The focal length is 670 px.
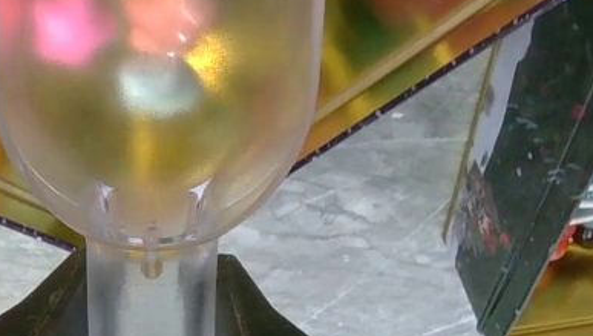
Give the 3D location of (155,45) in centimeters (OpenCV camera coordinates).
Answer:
(-2.3, -2.0, 10.7)

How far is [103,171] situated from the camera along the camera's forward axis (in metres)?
0.111

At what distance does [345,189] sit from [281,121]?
14.2 cm

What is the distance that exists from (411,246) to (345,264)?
0.029 metres

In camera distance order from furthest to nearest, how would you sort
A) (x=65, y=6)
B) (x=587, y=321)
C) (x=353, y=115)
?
(x=587, y=321) > (x=353, y=115) > (x=65, y=6)

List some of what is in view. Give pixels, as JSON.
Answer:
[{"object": "clear plastic scoop", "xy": [153, 32]}]

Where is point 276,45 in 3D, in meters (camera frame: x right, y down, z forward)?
(-0.004, -0.021, 0.115)

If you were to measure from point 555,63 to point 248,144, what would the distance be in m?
0.104

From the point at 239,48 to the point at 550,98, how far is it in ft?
0.362

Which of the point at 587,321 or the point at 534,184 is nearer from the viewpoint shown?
the point at 534,184

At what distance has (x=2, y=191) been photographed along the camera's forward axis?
0.147 m

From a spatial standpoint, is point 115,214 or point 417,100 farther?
point 417,100

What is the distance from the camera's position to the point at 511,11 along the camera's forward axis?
13.7 centimetres

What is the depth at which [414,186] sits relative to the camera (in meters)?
0.267

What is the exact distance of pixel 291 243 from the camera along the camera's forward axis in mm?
282

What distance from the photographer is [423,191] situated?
27.1 centimetres

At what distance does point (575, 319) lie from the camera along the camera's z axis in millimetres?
288

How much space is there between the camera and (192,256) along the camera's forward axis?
120 mm
